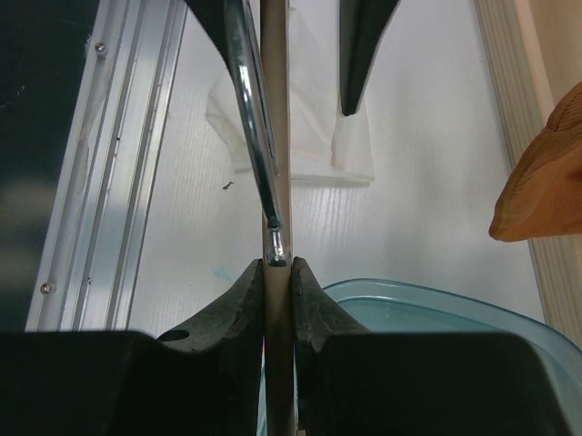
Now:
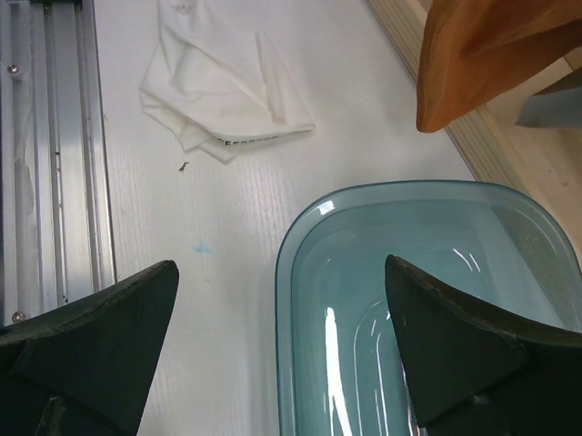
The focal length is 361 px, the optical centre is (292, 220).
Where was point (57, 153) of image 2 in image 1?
[118, 139]
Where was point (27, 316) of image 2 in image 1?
[55, 291]
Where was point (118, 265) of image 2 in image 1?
[141, 264]
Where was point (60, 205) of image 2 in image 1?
[107, 191]
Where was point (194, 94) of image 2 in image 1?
hidden
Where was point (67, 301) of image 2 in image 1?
[91, 283]
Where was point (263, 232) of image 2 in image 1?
hidden
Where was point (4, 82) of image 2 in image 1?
[89, 58]
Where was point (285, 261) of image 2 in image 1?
hidden
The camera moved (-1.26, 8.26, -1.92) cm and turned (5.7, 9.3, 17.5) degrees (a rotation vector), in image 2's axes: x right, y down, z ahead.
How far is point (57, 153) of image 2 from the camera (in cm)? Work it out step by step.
In image 1: (118, 139)
Lens distortion: small
With the camera's turn undone = (118, 139) rotated by (-5.7, -9.3, -17.5) degrees = (29, 239)
Shift in y = 239 − 153 = 86 px
Pixels from centre = 239 − 220 = 19 px
Depth = (focal length × move down − pixels from centre × move ahead) / shift = (361 × 8.26 − 19 × (-1.92)) / 86 = (2981.86 − (-36.48)) / 86 = 3018.34 / 86 = 35.1 cm
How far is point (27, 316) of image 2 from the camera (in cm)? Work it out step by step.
In image 1: (55, 291)
Lens distortion: small
With the camera's turn undone = (55, 291) rotated by (-5.7, -9.3, -17.5) degrees = (-5, 431)
Shift in y = 431 − 316 = 115 px
Pixels from centre = 431 − 220 = 211 px
Depth = (focal length × move down − pixels from centre × move ahead) / shift = (361 × 8.26 − 211 × (-1.92)) / 115 = (2981.86 − (-405.12)) / 115 = 3386.98 / 115 = 29.5 cm
